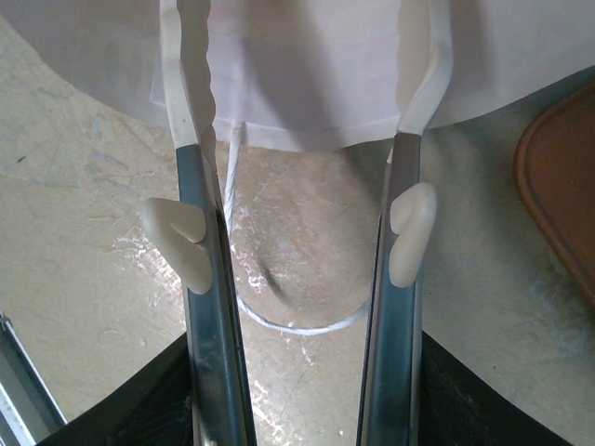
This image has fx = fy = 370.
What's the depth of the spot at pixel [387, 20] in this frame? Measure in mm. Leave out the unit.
182
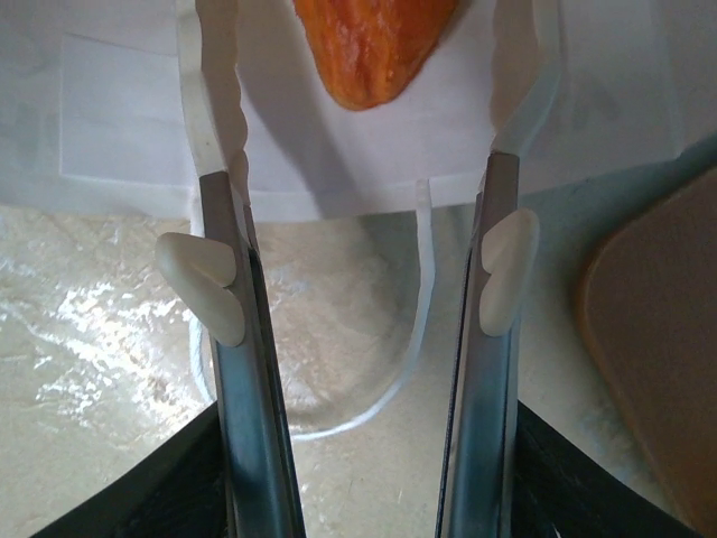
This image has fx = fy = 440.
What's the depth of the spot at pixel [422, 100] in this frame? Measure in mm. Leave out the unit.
173
